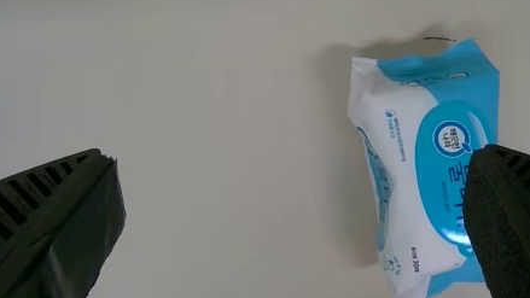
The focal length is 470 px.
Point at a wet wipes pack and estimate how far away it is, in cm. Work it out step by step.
Position in the image: (424, 111)
Opposite edges: (417, 55), (454, 281)
Size in the image = sqrt((454 - 417)^2 + (281 - 55)^2) = 229 px
Actual size ≈ 13.3 cm
Depth = focal length * actual size / size in the image = 470 * 13.3 / 229 = 27.3 cm
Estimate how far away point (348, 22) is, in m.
0.294
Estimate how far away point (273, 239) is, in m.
0.285
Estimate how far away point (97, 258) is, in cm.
10.1
